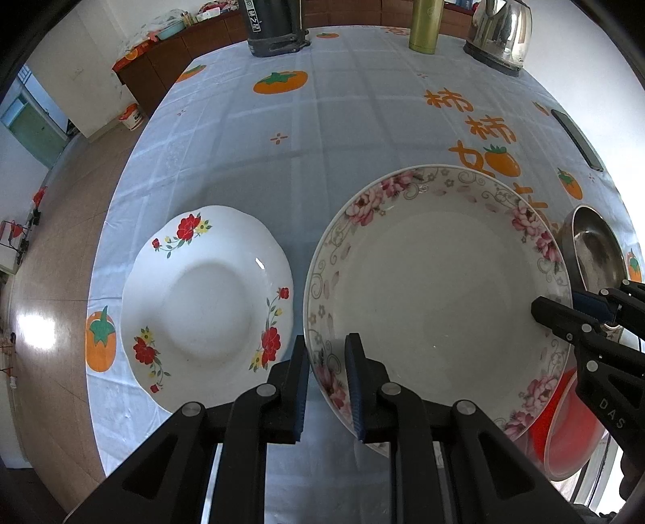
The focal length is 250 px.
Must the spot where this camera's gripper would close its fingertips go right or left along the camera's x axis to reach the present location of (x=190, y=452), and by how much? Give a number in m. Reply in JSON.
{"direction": "left", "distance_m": 0.036}

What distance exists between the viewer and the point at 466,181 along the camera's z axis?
0.132m

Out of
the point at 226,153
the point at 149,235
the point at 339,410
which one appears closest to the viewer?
the point at 339,410

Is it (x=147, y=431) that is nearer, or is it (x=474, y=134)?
(x=147, y=431)

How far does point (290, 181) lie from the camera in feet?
0.761

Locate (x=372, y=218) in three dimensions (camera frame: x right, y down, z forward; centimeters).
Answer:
(2.7, -3.4, 13.9)

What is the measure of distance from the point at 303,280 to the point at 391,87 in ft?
1.022

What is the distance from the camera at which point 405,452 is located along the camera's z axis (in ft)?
0.162

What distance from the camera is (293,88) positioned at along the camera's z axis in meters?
0.289

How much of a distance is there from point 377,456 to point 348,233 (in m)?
0.168

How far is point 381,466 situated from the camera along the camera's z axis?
0.495 feet

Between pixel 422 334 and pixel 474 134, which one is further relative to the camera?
pixel 474 134

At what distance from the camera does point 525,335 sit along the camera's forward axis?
125mm

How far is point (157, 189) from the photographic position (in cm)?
25.5

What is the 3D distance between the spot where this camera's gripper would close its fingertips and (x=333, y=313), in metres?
0.016

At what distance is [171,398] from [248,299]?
10.9cm

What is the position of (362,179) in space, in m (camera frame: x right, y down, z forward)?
(0.036, -0.096, 0.225)

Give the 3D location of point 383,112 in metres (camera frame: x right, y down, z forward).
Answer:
(0.073, -0.207, 0.255)

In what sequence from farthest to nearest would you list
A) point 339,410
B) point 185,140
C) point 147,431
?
point 185,140
point 147,431
point 339,410

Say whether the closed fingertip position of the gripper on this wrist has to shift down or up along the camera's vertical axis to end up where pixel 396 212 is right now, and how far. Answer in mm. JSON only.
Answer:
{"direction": "up", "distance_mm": 74}

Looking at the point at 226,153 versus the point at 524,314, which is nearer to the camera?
the point at 524,314

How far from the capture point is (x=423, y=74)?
0.288 metres

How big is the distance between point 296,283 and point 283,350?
0.062 metres

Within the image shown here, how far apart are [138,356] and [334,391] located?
18.3 cm

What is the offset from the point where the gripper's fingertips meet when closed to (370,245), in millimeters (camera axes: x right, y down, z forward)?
(27, -53, 12)

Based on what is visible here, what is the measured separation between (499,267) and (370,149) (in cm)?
17.7

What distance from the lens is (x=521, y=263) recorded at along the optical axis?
132mm
